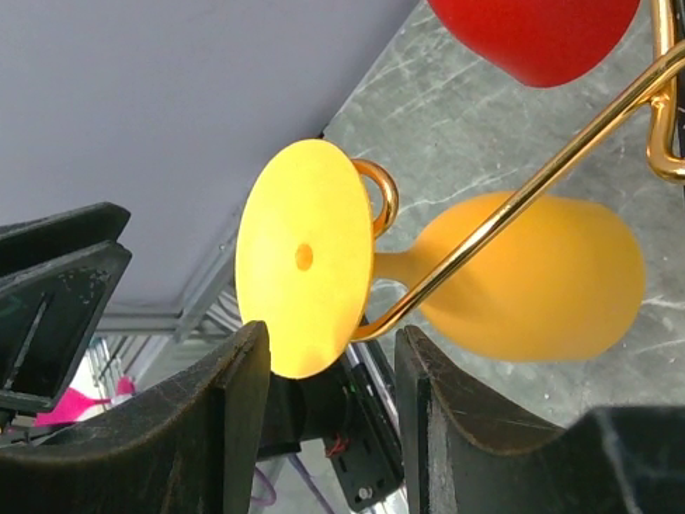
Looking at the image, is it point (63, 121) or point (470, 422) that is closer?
point (470, 422)

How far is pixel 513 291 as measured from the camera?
8.30 inches

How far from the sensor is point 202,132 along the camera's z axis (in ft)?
1.950

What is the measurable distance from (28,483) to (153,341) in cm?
87.0

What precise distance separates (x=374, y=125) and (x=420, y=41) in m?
0.090

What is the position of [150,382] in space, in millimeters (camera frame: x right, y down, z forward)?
(-311, 204, 896)

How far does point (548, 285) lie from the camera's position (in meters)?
0.214

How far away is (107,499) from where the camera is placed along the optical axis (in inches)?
2.14

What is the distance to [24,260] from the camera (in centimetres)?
26.9

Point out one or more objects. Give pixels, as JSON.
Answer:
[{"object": "yellow wine glass", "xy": [525, 277]}]

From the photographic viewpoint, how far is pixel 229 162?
64.4 centimetres

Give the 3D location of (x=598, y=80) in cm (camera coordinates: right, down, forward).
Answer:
(18.4, -12.6, 39.1)

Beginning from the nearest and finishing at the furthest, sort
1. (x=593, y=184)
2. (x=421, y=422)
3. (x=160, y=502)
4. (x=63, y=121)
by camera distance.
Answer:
1. (x=160, y=502)
2. (x=421, y=422)
3. (x=593, y=184)
4. (x=63, y=121)

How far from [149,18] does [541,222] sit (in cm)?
40.1

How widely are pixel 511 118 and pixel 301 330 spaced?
0.334m

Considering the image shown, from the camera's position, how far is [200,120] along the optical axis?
1.904 feet

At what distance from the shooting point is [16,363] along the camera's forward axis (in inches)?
9.77

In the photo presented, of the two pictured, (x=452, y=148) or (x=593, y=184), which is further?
(x=452, y=148)
